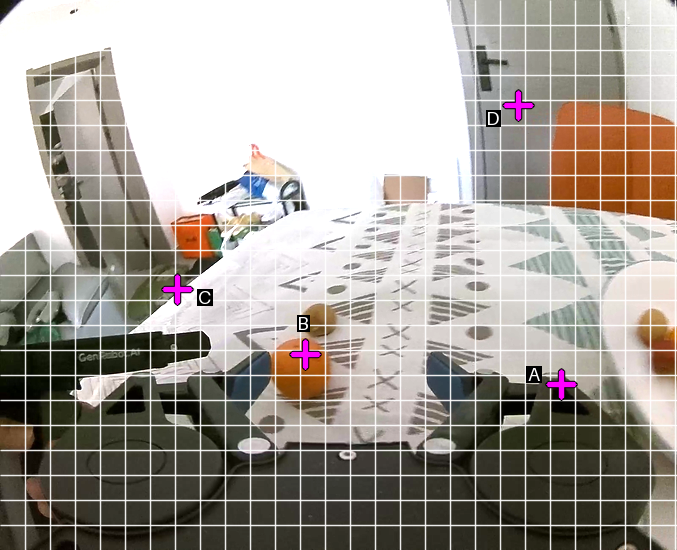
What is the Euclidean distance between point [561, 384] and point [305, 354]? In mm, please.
152 millimeters.

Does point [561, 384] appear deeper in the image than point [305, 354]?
No.

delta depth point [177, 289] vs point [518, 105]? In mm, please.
859 millimeters.

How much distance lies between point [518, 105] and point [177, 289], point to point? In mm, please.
2401 millimeters.

